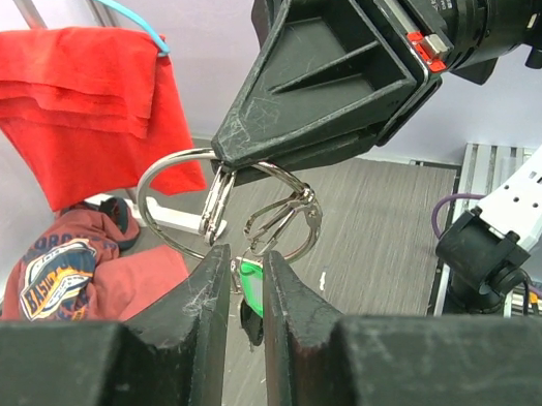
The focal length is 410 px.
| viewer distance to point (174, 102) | 57.3 centimeters |
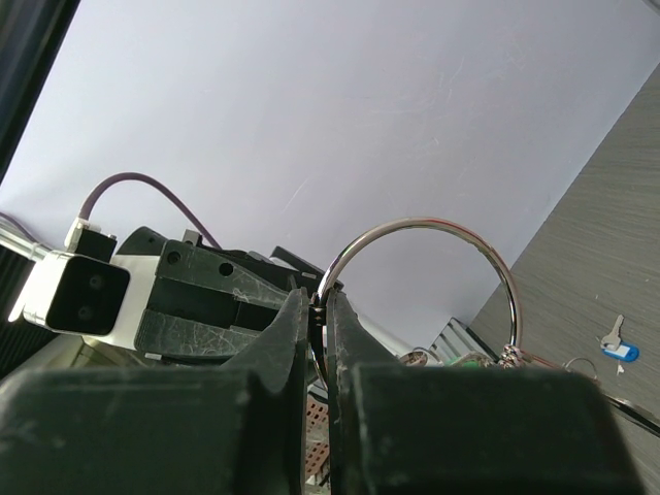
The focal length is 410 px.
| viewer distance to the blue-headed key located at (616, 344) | 51.6 centimeters |
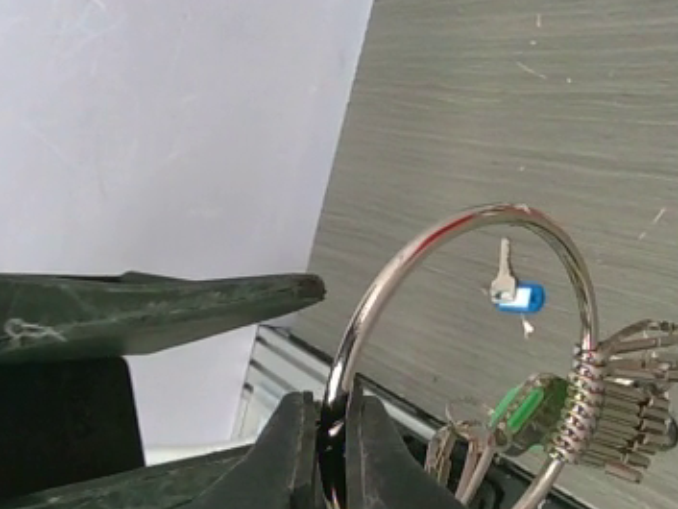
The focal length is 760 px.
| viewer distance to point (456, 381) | 61.6 centimeters |
